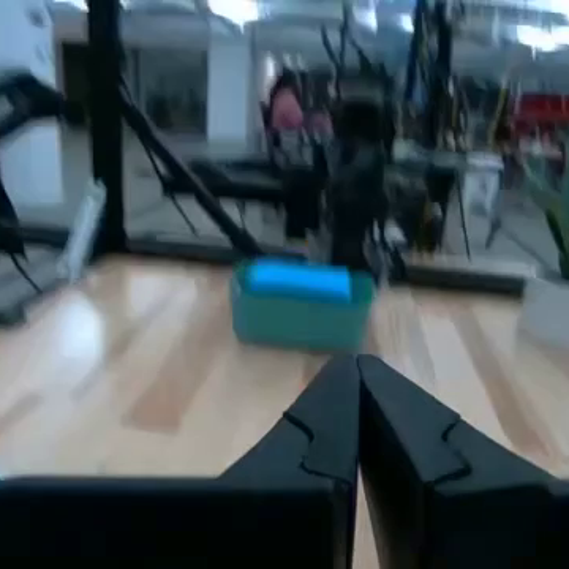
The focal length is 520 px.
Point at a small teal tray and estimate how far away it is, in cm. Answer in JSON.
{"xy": [316, 324], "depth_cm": 52.9}
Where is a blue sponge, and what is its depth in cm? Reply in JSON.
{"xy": [278, 277], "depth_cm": 53.4}
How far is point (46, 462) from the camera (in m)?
0.351
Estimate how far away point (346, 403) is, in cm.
8.0
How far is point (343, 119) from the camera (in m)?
0.570
